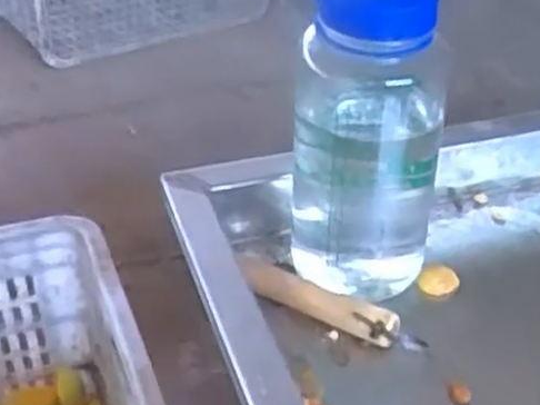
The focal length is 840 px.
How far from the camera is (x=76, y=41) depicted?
1641mm

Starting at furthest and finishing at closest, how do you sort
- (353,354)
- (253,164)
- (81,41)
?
1. (81,41)
2. (253,164)
3. (353,354)

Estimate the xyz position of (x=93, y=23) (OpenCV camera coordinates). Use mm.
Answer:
(-339, -345, 1645)

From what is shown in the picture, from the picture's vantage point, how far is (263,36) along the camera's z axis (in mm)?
1855

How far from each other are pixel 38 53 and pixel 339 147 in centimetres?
123.1

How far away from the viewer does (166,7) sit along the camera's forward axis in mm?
1705

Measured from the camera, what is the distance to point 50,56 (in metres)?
1.631

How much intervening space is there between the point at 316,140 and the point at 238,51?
132.5 centimetres

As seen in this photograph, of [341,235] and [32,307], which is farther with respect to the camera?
[32,307]

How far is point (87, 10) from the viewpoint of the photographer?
1.627 metres

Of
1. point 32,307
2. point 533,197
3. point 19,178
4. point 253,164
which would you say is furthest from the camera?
point 19,178

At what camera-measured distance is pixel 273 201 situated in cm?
60.3

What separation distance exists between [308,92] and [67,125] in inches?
40.96

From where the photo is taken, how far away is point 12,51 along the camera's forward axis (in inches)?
67.20

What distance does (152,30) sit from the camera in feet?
5.597

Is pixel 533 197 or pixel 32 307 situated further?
pixel 32 307

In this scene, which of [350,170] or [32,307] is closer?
[350,170]

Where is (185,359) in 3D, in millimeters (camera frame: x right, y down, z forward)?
(-104, 193, 1039)

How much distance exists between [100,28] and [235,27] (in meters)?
0.299

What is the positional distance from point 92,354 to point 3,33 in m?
1.033

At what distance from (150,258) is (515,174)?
2.118 feet

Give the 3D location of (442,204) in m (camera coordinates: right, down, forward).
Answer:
(0.135, 0.001, 0.648)

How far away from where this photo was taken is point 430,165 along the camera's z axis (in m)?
0.538
